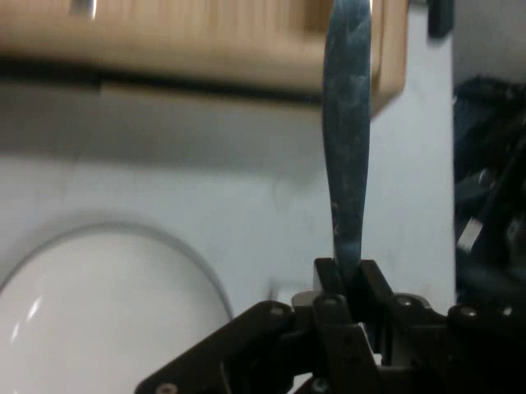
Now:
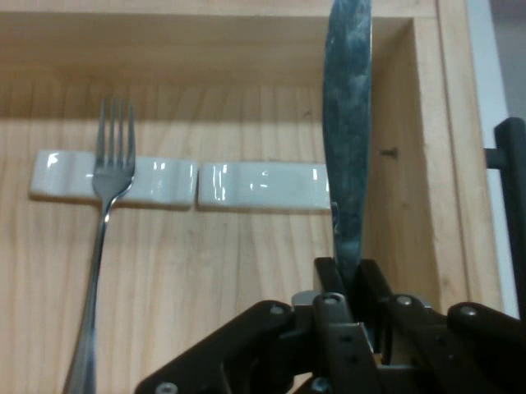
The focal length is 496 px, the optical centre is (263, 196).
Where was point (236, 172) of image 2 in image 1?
out of view
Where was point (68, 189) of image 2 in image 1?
out of view
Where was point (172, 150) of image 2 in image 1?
out of view
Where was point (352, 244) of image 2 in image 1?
moved
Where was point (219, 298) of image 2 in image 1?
out of view
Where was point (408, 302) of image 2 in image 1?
on the gripper
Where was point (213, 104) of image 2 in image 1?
out of view
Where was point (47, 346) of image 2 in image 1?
out of view
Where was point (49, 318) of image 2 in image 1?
out of view
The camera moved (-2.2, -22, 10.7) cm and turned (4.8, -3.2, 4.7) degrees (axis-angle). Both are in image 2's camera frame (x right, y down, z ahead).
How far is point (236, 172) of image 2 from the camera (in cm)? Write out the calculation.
In image 1: out of view, so can't triangulate
Estimated depth ≈ 35.1 cm
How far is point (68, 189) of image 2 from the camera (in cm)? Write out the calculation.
In image 1: out of view, so can't triangulate
Estimated depth ≈ 34.5 cm
